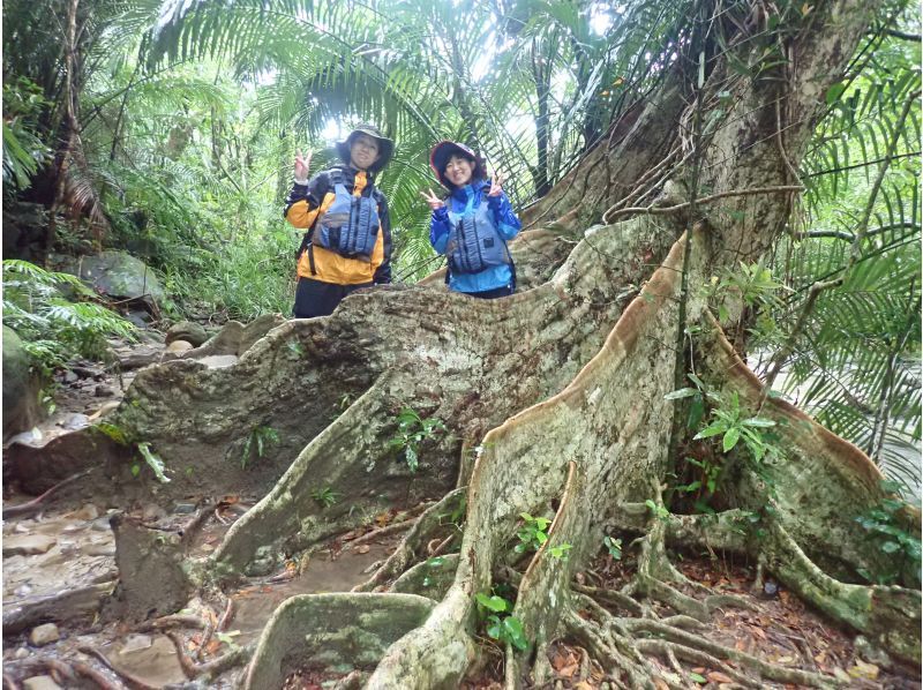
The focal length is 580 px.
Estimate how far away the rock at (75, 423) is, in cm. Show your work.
Opposite edges: (58, 422), (88, 421)
Physical span ≈ 21.6 cm
Apparent span = √((88 - 58)² + (422 - 421)²) = 30 px
Distance from the camera = focal length × physical span / apparent span = 580 × 21.6 / 30 = 417.6 cm
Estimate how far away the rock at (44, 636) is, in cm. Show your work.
Opposite edges: (29, 635), (59, 635)
Physical span ≈ 11.9 cm
Apparent span = 59 - 29 = 30 px
Distance from the camera = focal length × physical span / apparent span = 580 × 11.9 / 30 = 230.1 cm
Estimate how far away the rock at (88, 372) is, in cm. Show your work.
Opposite edges: (69, 367), (102, 376)
Physical span ≈ 30.1 cm
Apparent span = √((102 - 69)² + (376 - 367)²) = 34 px
Distance from the camera = focal length × physical span / apparent span = 580 × 30.1 / 34 = 513.5 cm
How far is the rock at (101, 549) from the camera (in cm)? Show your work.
Opposite edges: (83, 550), (115, 550)
Physical span ≈ 15.5 cm
Apparent span = 115 - 83 = 32 px
Distance from the camera = focal length × physical span / apparent span = 580 × 15.5 / 32 = 280.9 cm
